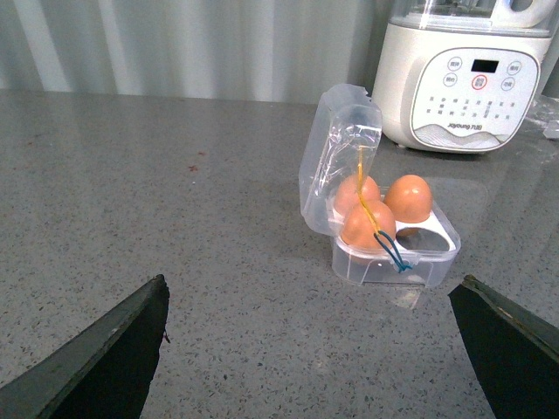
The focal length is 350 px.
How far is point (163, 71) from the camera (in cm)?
72.5
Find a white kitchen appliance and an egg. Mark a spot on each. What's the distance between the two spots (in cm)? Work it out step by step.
White kitchen appliance: pixel (458, 70), depth ≈ 43.9 cm
Egg: pixel (408, 198), depth ≈ 29.0 cm
Difference across the image ≈ 20.9 cm
Depth difference = 43.9 − 29.0 = 14.9 cm
Distance = √(difference across the image² + depth difference²) = √(20.9² + 14.9²) = 25.7 cm
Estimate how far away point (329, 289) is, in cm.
27.2
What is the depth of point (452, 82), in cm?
44.6
